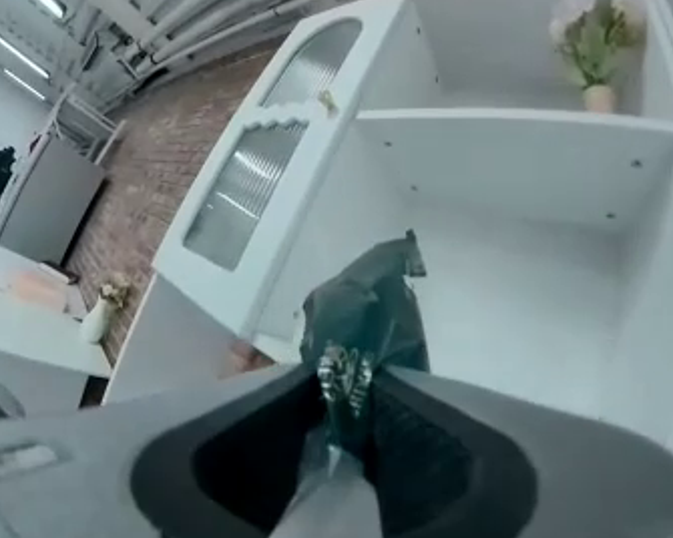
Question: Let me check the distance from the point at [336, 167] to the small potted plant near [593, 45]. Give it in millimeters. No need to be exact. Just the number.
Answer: 419

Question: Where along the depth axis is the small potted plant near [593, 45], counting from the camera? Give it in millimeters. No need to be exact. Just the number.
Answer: 268

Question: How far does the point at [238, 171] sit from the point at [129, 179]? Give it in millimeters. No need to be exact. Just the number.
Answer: 1877

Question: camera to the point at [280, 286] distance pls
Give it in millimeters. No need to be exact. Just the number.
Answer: 371

